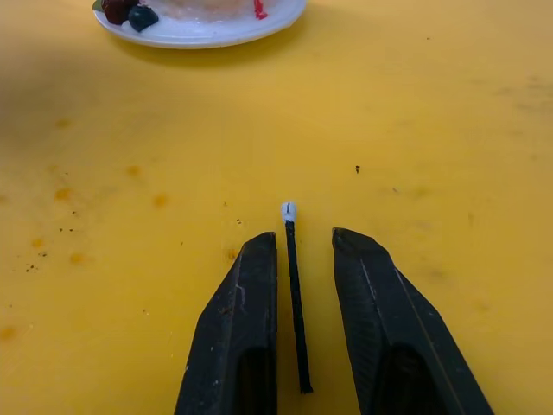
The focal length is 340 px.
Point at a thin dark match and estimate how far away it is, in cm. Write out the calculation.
Location: (295, 302)
Edge pixels: (287, 201), (305, 393)
Apparent size = √((305 − 287)² + (393 − 201)²) = 193 px
Actual size ≈ 5.8 cm
Depth = focal length × actual size ÷ apparent size = 340 × 5.8 ÷ 193 = 10.2 cm
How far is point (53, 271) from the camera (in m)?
0.10
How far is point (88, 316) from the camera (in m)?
0.09
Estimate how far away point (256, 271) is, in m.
0.08
